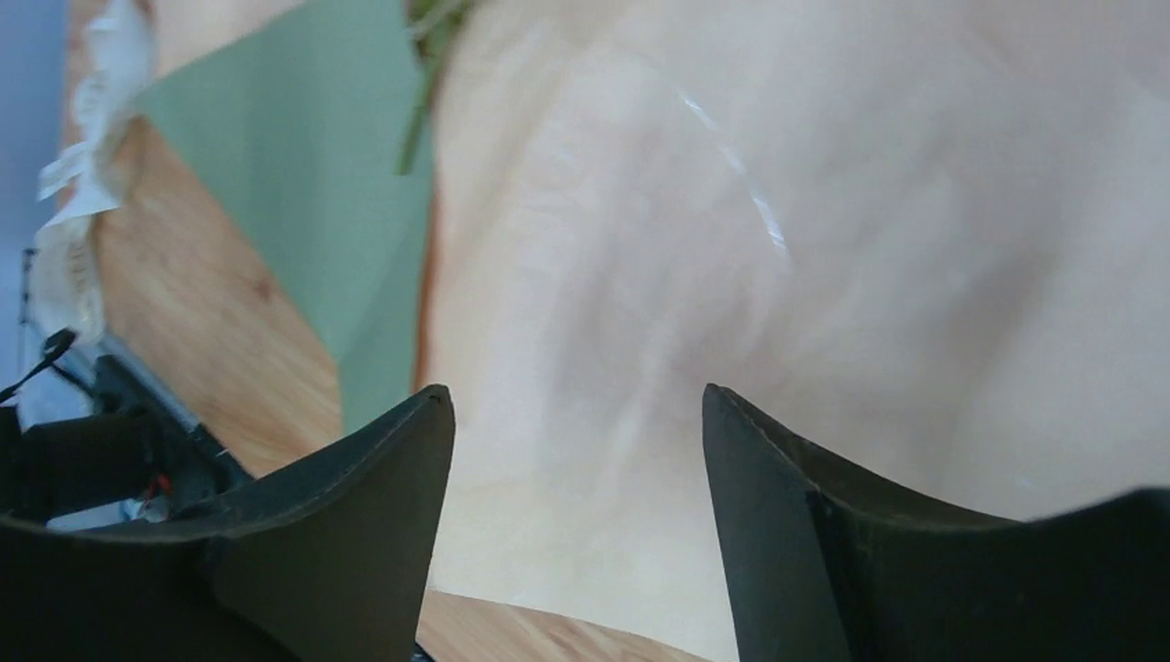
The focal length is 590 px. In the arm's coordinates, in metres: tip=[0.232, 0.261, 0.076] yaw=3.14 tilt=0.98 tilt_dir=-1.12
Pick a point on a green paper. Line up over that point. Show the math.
Green paper: pixel (282, 116)
Where the gripper would land: (666, 375)
Gap right in the picture: about -0.223 m
Gap up in the picture: about 0.129 m
Picture right, in the arm's axes = (cos(yaw), sin(yaw)) = (cos(3.14), sin(3.14)) = (-1.000, 0.002)
Picture up, in the arm's axes = (-sin(yaw), cos(yaw)) = (-0.002, -1.000)
Move = gap right * picture right + gap up * picture up = -0.223 * (-1.000, 0.002) + 0.129 * (-0.002, -1.000) = (0.223, -0.129) m
New position = tip + move = (0.232, 0.261) + (0.223, -0.129) = (0.455, 0.132) m
Length of the move = sqrt(0.223^2 + (-0.129)^2) = 0.258 m
Lined up already (within 0.02 m)? 0.258 >= 0.02, so no
